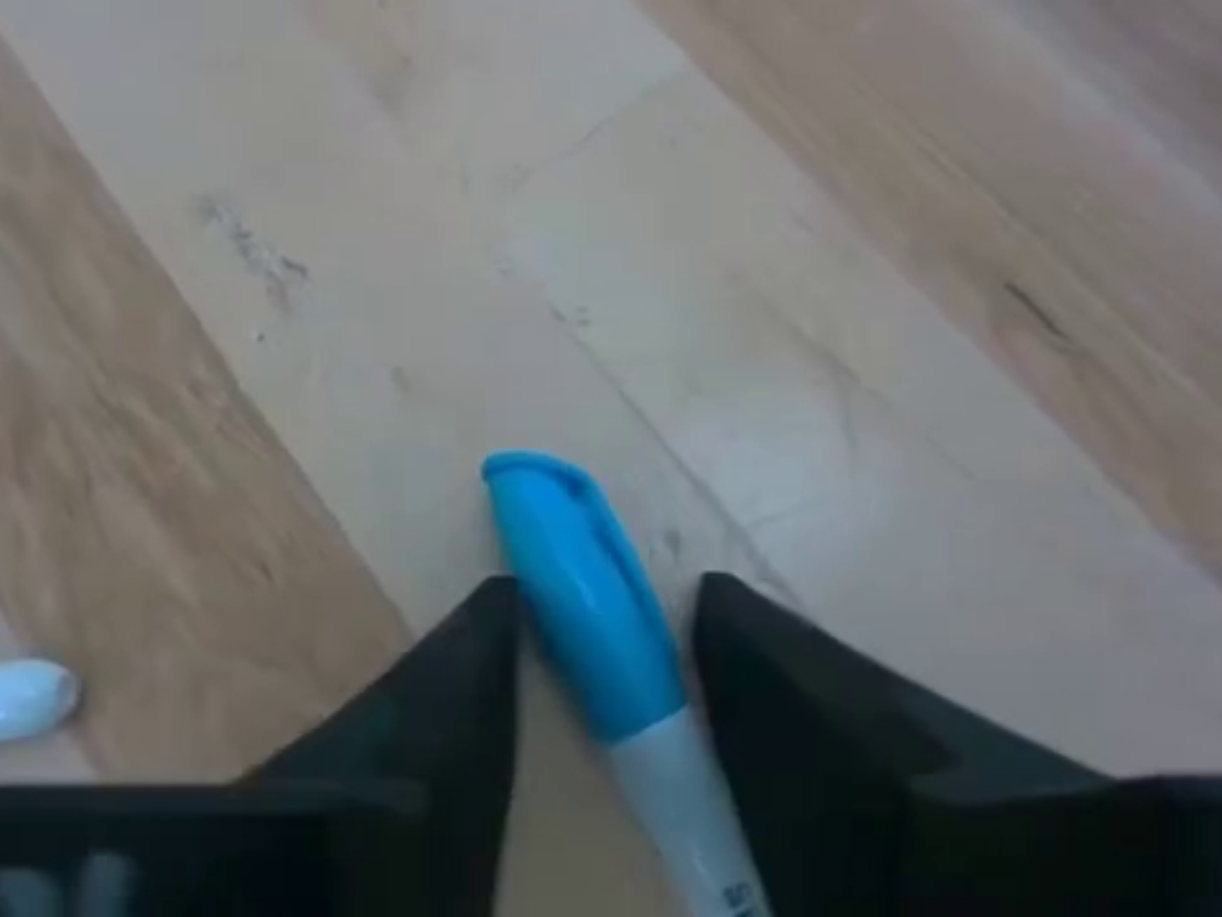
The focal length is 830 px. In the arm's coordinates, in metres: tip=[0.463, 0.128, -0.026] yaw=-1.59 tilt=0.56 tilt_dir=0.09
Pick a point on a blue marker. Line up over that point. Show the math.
Blue marker: pixel (589, 607)
Going straight down, the gripper lands at: (609, 602)
Gap right in the picture ≈ -0.002 m
Gap up in the picture ≈ -0.001 m
Picture right, in the arm's axes = (cos(yaw), sin(yaw)) = (cos(-1.59), sin(-1.59)) = (-0.019, -1.000)
Picture up, in the arm's axes = (-sin(yaw), cos(yaw)) = (1.000, -0.019)
Move = gap right * picture right + gap up * picture up = -0.002 * (-0.019, -1.000) + (-0.001) * (1.000, -0.019) = (-0.001, 0.002) m
Target = tip + move = (0.463, 0.128) + (-0.001, 0.002) = (0.462, 0.130) m
Length of the move = sqrt((-0.001)^2 + 0.002^2) = 0.002 m
Already lined up (within 0.02 m)? 0.002 < 0.02, so yes
